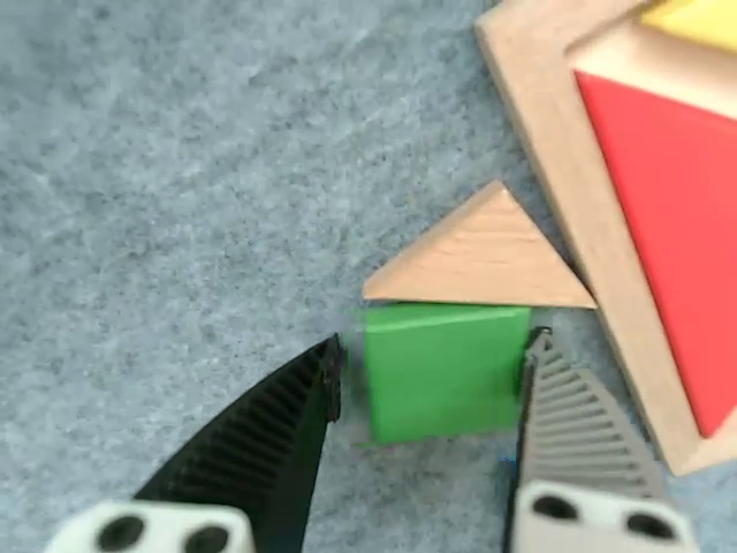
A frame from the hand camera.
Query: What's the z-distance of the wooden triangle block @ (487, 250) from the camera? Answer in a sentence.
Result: I'd estimate 99 mm.
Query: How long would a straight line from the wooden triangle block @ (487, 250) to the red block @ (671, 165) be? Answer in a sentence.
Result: It comes to 35 mm.
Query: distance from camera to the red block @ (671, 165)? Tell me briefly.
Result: 92 mm or so.
